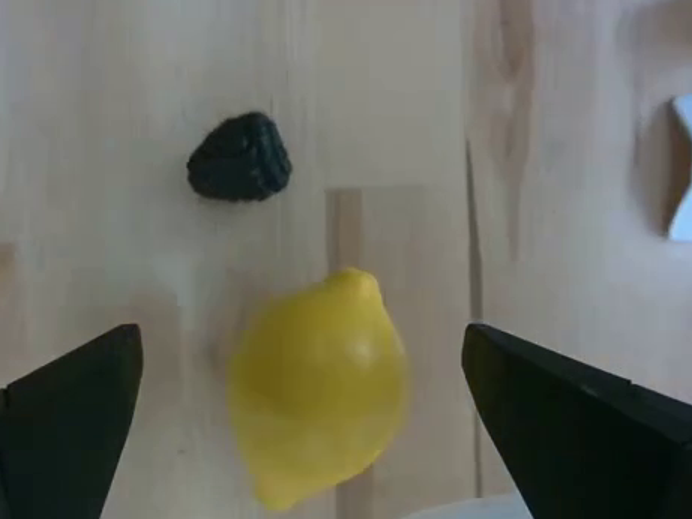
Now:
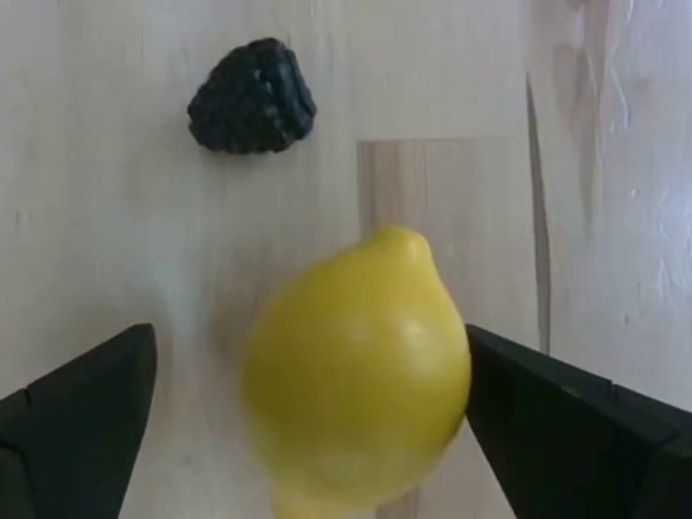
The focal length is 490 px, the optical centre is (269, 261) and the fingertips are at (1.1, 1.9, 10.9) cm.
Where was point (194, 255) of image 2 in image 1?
[189, 279]
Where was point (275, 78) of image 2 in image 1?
[259, 147]
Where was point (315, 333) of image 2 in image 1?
[288, 351]
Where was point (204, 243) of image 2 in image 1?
[198, 270]
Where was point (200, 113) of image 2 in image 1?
[196, 169]
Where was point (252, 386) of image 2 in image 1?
[238, 389]
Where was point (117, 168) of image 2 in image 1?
[126, 208]
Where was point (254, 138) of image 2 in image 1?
[240, 191]
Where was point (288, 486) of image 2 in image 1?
[264, 472]
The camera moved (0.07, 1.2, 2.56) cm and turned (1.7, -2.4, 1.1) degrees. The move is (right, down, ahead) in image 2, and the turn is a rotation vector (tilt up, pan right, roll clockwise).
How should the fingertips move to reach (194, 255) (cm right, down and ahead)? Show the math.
Match in image 1: (189, 279)
Lens distortion: small
With the camera's turn undone = (189, 279) rotated by (-1.7, 2.4, -1.1) degrees = (210, 295)
Disparity in y = 295 - 255 = 40 px
Pixels from centre = 295 - 261 = 34 px
Depth = (focal length · move down - pixels from centre · move ahead) / disparity = (490 · 1.2 - 34 · 2.56) / 40 = (588 - 87.04) / 40 = 500.96 / 40 = 12.5 cm
Right of the camera = (x - centre x) · depth / focal length = (194 - 269) · 12.5 / 490 = -1.9 cm
Down from the camera = (y - centre y) · depth / focal length = (255 - 261) · 12.5 / 490 = -0.2 cm
Offset = (right, down, depth) - fingertips = (-1.9, -0.2, 12.5) - (1.1, 1.9, 10.9) = (-3.0, -2.1, 1.6) cm
Between the fingers? no
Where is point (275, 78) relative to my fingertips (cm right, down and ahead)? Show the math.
Match in image 1: (259, 147)
Lens distortion: small
With the camera's turn undone = (259, 147) rotated by (-1.7, 2.4, -1.1) degrees = (277, 162)
Disparity in y = 162 - 78 = 84 px
Pixels from centre = 162 - 261 = -99 px
Depth = (focal length · move down - pixels from centre · move ahead) / disparity = (490 · 1.2 - (-99) · 2.56) / 84 = (588 - (-253.44)) / 84 = 841.44 / 84 = 10.0 cm
Right of the camera = (x - centre x) · depth / focal length = (275 - 269) · 10.0 / 490 = 0.1 cm
Down from the camera = (y - centre y) · depth / focal length = (78 - 261) · 10.0 / 490 = -3.7 cm
Offset = (right, down, depth) - fingertips = (0.1, -3.7, 10.0) - (1.1, 1.9, 10.9) = (-1.0, -5.6, -0.9) cm
Between the fingers? no
